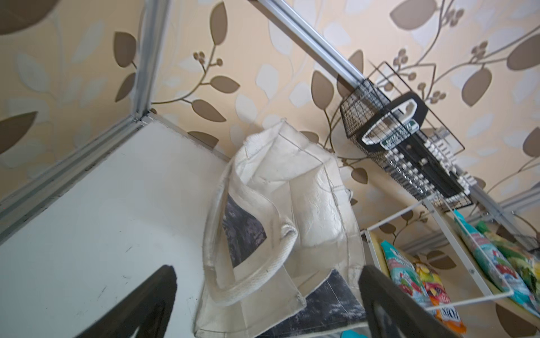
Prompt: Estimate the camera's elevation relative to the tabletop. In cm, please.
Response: 42.6 cm

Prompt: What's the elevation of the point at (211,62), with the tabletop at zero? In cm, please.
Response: 22.1 cm

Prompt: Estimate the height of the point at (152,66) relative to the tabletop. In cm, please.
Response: 12.3 cm

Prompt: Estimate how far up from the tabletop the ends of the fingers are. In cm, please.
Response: 34.1 cm

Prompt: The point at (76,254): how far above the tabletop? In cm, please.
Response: 0.0 cm

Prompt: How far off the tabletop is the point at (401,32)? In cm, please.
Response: 52.5 cm

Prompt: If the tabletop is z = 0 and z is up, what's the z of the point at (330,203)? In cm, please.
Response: 21.4 cm

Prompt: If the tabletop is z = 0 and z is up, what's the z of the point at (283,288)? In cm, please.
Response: 23.6 cm

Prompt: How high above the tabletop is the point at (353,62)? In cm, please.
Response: 42.6 cm

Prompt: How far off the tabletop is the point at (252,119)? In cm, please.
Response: 15.3 cm

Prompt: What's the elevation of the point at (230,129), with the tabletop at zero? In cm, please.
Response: 8.1 cm

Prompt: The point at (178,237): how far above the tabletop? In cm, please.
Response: 0.0 cm

